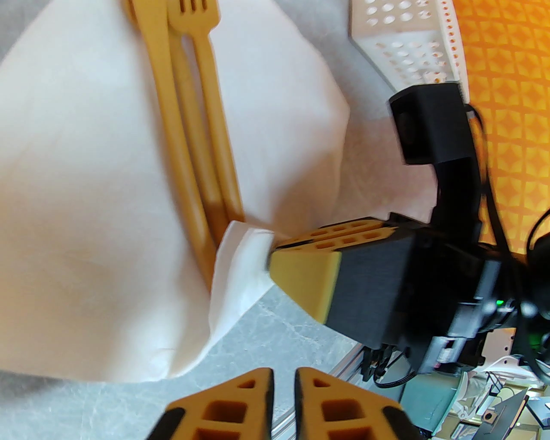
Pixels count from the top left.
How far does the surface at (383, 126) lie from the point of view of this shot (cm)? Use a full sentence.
From the lens, the surface at (383, 126) is about 26.2 centimetres away.
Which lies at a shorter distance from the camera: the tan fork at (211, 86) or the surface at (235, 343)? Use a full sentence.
The nearer to the camera, of the tan fork at (211, 86) and the surface at (235, 343), is the tan fork at (211, 86).
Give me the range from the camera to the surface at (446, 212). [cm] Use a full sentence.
The camera is separated from the surface at (446, 212) by 14.4 centimetres.
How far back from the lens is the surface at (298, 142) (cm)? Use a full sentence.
From the viewpoint of this photo, the surface at (298, 142) is 16.3 centimetres away.
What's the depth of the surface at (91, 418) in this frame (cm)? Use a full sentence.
From the look of it, the surface at (91, 418) is 8.5 centimetres from the camera.
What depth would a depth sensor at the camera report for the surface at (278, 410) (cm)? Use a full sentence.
The surface at (278, 410) sits 19.7 centimetres from the camera.
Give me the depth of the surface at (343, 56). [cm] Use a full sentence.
From the viewpoint of this photo, the surface at (343, 56) is 19.0 centimetres away.
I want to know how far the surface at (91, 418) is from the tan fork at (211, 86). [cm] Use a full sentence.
A straight line from the surface at (91, 418) to the tan fork at (211, 86) would be 15.5 centimetres long.
